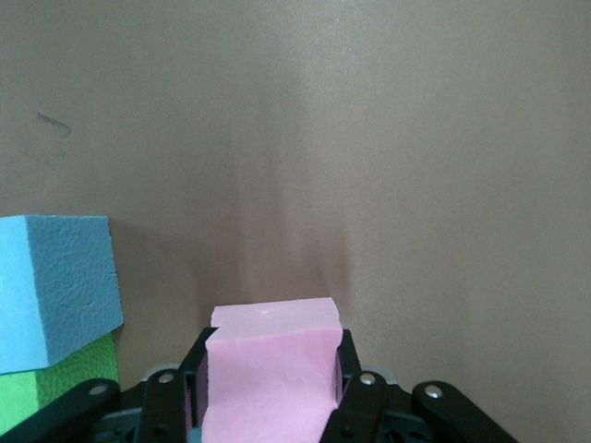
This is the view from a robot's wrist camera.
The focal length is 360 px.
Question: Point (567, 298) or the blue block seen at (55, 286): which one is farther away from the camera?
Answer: point (567, 298)

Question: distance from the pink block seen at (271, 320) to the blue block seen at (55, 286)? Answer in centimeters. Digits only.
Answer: 9.0

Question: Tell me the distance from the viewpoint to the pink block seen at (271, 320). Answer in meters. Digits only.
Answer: 0.154

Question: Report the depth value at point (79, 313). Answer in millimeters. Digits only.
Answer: 158

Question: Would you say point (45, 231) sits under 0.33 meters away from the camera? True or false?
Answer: true

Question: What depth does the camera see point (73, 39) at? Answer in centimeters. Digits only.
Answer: 19.2

